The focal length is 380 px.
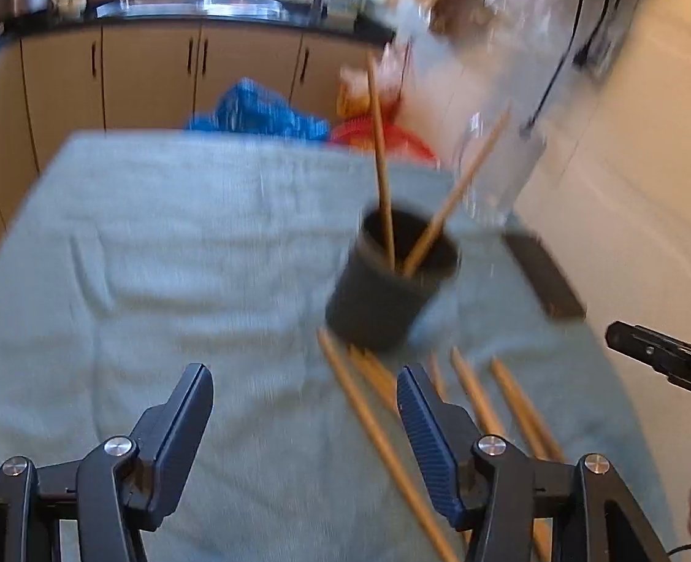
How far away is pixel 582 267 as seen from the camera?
1.924 feet

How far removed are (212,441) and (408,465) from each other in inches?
5.58

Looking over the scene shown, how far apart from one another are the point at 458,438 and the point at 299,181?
432 mm

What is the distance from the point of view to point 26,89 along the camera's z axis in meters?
0.90

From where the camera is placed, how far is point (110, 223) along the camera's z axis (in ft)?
1.08

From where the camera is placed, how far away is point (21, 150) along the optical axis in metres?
1.00

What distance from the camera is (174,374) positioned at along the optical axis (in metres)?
0.25

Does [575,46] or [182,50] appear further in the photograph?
[182,50]

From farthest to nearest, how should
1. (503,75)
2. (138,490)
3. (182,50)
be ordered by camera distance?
1. (182,50)
2. (503,75)
3. (138,490)

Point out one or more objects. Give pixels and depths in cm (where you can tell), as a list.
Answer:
- clear glass bottle (493,170)
- pale green towel (162,257): 32.1 cm
- dark round holder cup (385,282): 25.7 cm

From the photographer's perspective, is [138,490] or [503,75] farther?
[503,75]

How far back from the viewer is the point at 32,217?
0.30 metres

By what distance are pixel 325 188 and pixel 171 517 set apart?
0.41 metres

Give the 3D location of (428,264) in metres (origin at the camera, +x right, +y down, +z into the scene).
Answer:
(0.068, -0.013, 0.300)

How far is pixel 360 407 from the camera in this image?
27.5cm

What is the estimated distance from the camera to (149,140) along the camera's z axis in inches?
17.76

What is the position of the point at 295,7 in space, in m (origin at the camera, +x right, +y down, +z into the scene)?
(-0.197, -1.254, 1.389)

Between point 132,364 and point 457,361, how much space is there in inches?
10.89
